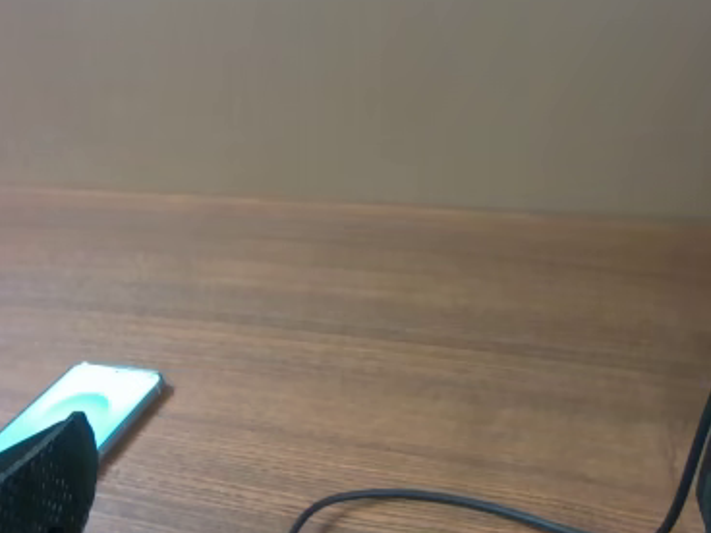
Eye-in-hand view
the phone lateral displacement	Left: 0.180 m
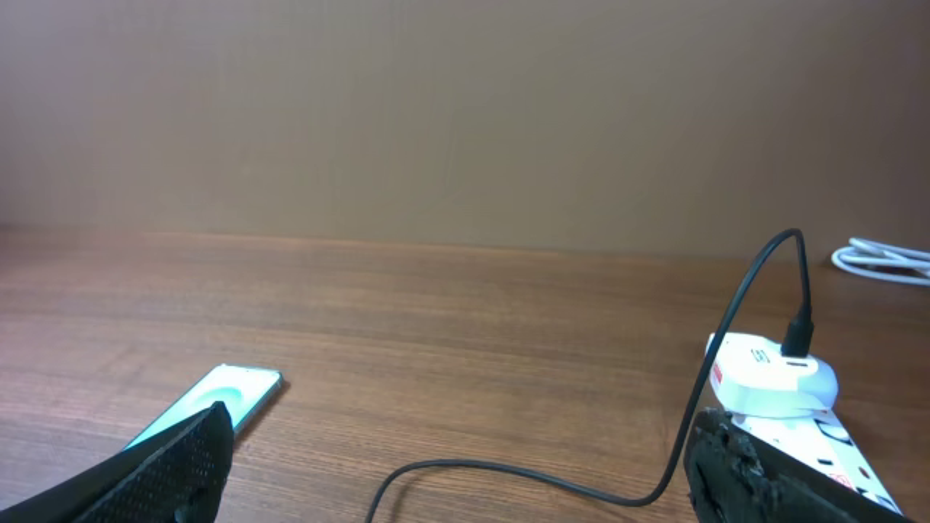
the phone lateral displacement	Left: 0.180 m
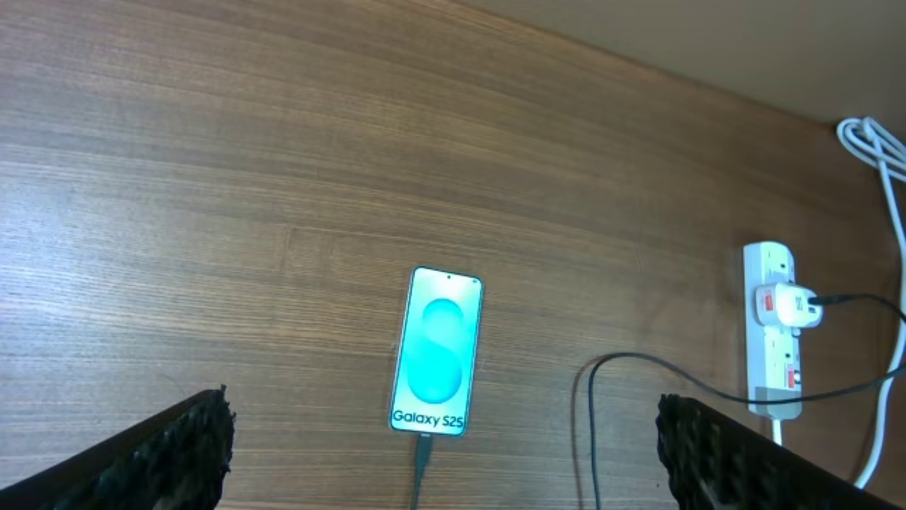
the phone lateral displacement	Left: 0.013 m
